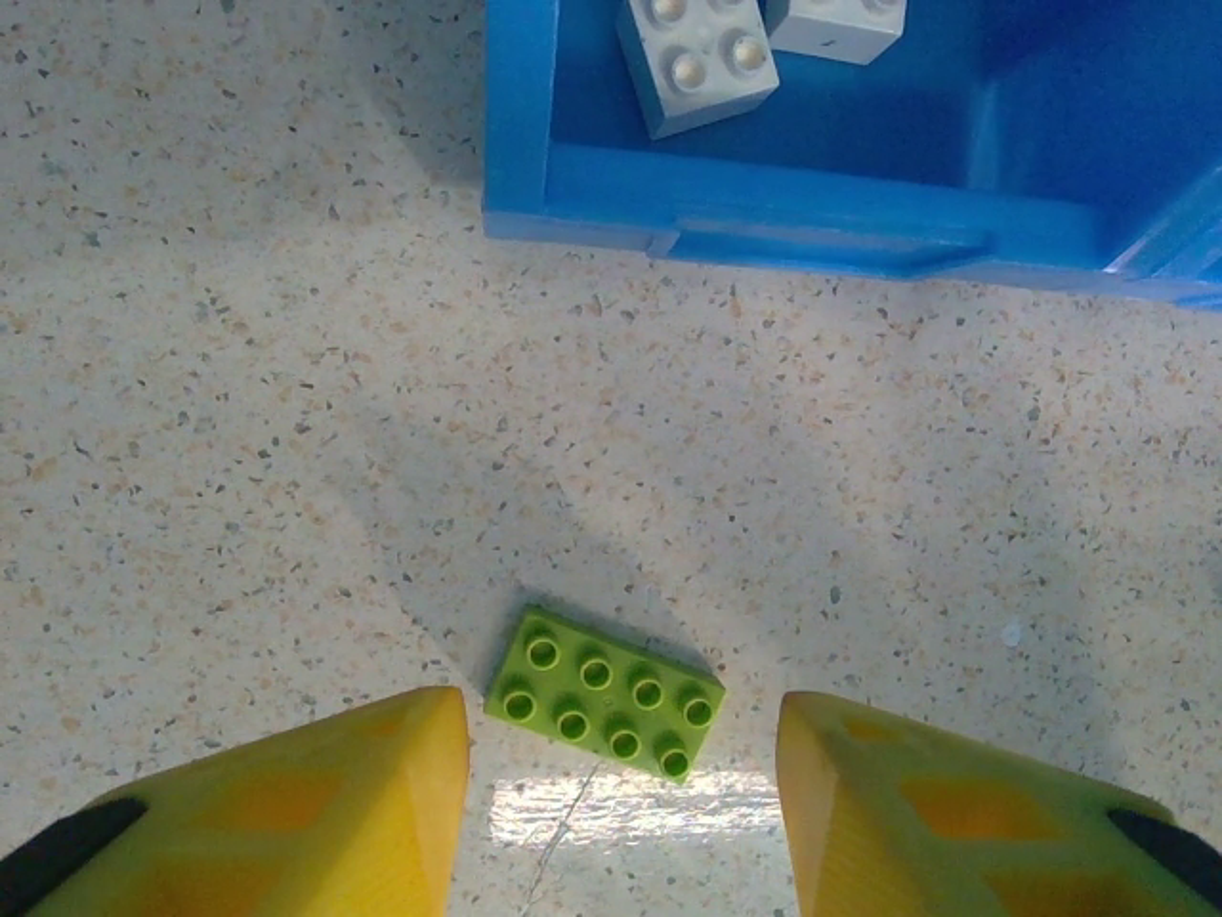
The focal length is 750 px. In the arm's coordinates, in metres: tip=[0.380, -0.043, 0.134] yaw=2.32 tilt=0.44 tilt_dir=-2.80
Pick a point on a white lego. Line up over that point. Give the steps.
White lego: pixel (697, 56)
Where the gripper would land: (545, 549)
Offset right in the image ≈ 0.036 m
Offset up in the image ≈ 0.127 m
Image right, in the arm's axes = (cos(yaw), sin(yaw)) = (cos(2.32), sin(2.32)) = (-0.681, 0.732)
Image up, in the arm's axes = (-sin(yaw), cos(yaw)) = (-0.732, -0.681)
Move = offset right · image right + offset up · image up = 0.036 · (-0.681, 0.732) + 0.127 · (-0.732, -0.681) = (-0.117, -0.060) m
New position = tip + move = (0.380, -0.043) + (-0.117, -0.060) = (0.263, -0.103) m
Length of the move = √((-0.117)² + (-0.060)²) = 0.131 m
Already lined up (within 0.02 m)? 0.131 ≥ 0.02, so no
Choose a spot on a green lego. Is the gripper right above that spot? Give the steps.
Green lego: pixel (575, 686)
Where the gripper would land: (545, 549)
Offset right in the image ≈ 0.006 m
Offset up in the image ≈ -0.037 m
Image right, in the arm's axes = (cos(yaw), sin(yaw)) = (cos(2.32), sin(2.32)) = (-0.681, 0.732)
Image up, in the arm's axes = (-sin(yaw), cos(yaw)) = (-0.732, -0.681)
Move = offset right · image right + offset up · image up = 0.006 · (-0.681, 0.732) + (-0.037) · (-0.732, -0.681) = (0.023, 0.030) m
New position = tip + move = (0.380, -0.043) + (0.023, 0.030) = (0.403, -0.013) m
Length of the move = √(0.023² + 0.030²) = 0.038 m
Lined up (within 0.02 m)? 0.038 ≥ 0.02, so no
